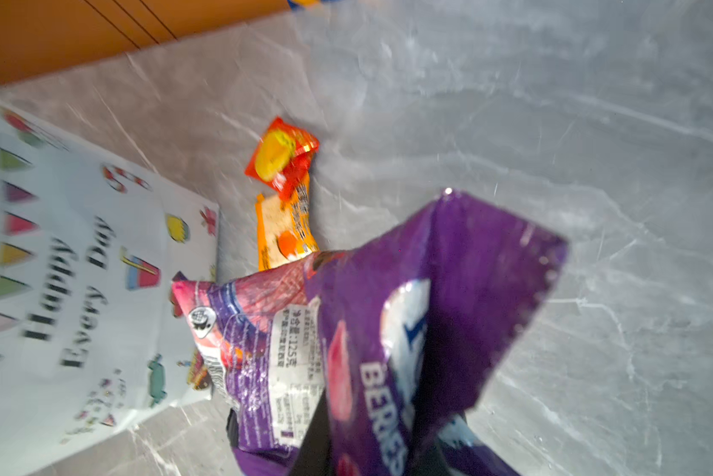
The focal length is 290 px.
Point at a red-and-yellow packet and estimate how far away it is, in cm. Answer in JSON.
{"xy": [283, 154], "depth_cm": 32.7}
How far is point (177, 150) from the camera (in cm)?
40.4
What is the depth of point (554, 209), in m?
0.29
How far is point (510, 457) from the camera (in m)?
0.25
